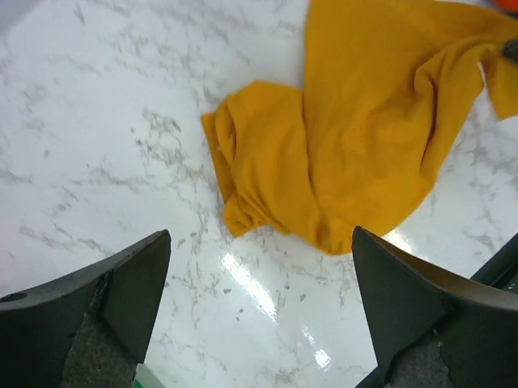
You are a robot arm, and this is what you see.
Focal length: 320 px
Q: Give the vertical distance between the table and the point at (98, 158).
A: Its height is 0.0 centimetres.
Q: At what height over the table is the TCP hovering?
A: The tips are 29.0 centimetres up.
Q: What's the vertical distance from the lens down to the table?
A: The camera is at 44.0 centimetres.
